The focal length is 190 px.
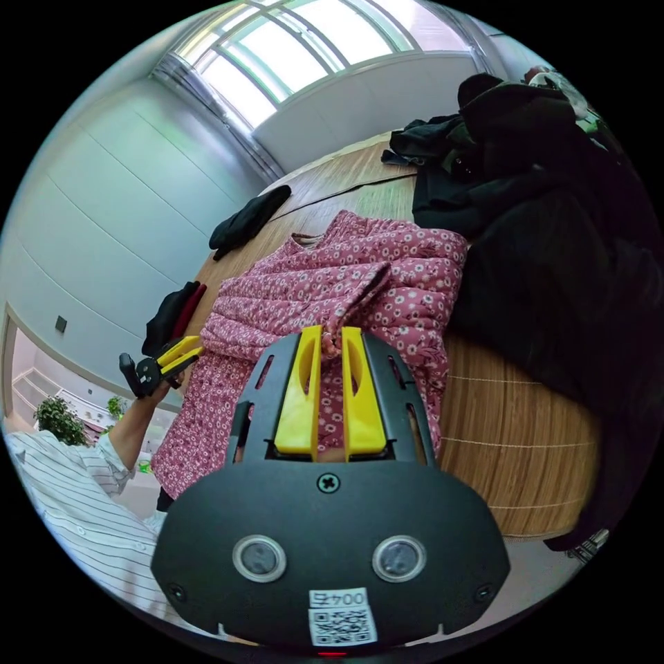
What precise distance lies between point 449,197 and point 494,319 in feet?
1.012

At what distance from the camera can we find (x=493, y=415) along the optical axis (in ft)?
0.584

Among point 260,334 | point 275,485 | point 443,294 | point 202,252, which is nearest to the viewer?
point 275,485

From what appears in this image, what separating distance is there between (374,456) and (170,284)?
2288mm

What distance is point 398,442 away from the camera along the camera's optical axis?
6.2 centimetres

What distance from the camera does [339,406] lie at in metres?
0.246

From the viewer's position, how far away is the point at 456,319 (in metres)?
0.234

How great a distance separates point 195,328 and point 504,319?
1053 mm

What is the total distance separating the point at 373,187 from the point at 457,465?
2.438 feet

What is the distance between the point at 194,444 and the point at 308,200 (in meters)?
0.985

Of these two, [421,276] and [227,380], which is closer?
[421,276]

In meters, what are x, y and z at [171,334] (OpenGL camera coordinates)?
(-0.863, 0.025, -0.814)

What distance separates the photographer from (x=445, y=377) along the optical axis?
0.633 ft

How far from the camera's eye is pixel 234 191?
1.843 metres

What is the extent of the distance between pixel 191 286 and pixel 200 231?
4.471 ft

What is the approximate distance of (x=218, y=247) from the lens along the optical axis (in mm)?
1032

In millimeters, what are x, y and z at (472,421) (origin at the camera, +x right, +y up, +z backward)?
(171, -102, -190)

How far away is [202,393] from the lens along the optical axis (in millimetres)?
427

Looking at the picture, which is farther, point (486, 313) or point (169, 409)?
point (169, 409)

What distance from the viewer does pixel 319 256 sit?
0.331 metres

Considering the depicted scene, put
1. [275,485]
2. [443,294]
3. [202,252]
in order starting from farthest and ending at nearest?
[202,252] → [443,294] → [275,485]

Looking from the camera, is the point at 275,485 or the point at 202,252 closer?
the point at 275,485

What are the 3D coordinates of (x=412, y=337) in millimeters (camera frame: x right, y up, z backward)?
(81, 1, -190)
